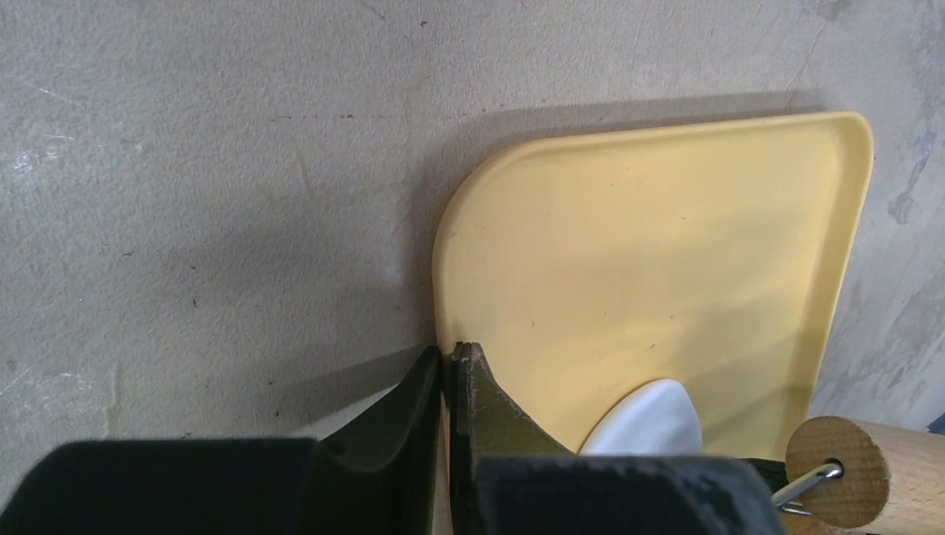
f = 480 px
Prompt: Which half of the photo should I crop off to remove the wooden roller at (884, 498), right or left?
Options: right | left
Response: right

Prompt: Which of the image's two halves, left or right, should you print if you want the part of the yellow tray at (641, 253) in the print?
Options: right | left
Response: right

